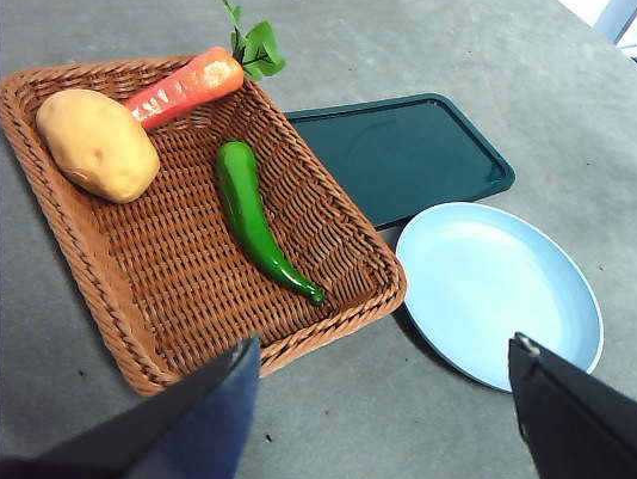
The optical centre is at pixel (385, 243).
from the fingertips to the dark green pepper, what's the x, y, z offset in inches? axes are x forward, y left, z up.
11.0, 3.9, 1.9
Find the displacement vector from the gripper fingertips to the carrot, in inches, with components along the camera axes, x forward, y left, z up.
11.9, 6.3, 6.0
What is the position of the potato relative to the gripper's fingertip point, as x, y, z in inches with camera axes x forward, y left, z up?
9.3, 7.7, 3.7
